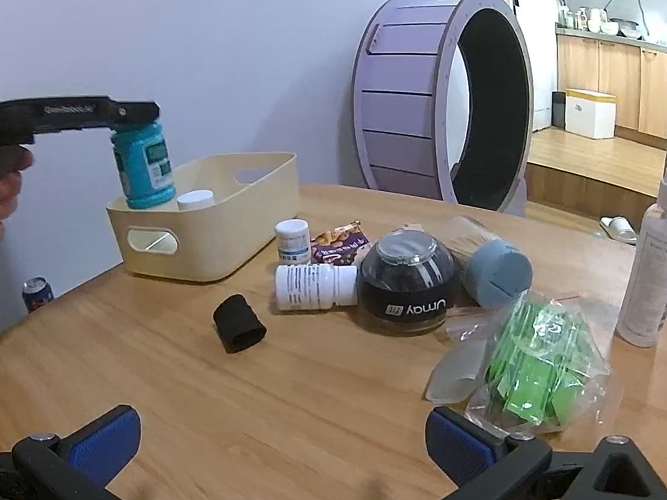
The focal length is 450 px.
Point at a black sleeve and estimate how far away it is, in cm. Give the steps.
Pixel: (239, 323)
Opposite edges: (218, 336), (254, 312)
Apparent size = √((254 - 218)² + (336 - 312)²) = 43 px
Real size ≈ 3.0 cm
Depth = focal length · real size / apparent size = 450 · 3.0 / 43 = 31.4 cm
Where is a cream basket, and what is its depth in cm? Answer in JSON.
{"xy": [209, 241], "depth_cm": 35.8}
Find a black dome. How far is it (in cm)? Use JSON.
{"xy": [407, 286], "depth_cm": 27.0}
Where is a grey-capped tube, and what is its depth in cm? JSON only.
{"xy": [496, 271], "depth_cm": 27.8}
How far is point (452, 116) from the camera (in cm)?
158.2
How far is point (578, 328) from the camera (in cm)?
23.3
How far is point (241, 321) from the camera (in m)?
0.299
